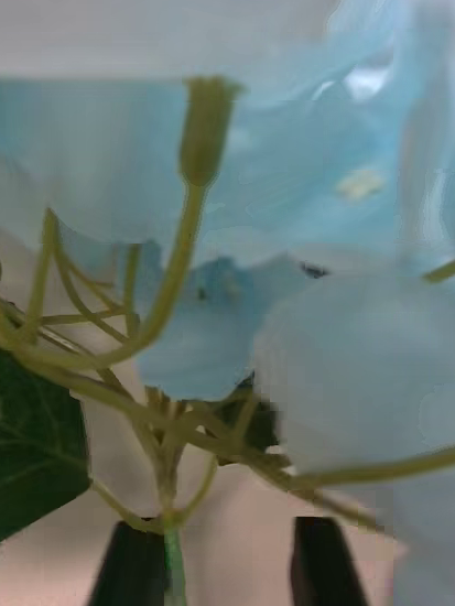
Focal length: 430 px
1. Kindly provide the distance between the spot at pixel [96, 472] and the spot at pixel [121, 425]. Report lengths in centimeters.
About 1.4 cm
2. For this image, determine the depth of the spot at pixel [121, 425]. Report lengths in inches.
About 4.3 in
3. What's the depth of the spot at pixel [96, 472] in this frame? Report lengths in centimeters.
About 11.0 cm
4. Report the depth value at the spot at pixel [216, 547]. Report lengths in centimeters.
About 11.5 cm
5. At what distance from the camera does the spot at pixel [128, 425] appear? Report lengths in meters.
About 0.111 m
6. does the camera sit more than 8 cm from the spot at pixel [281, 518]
Yes
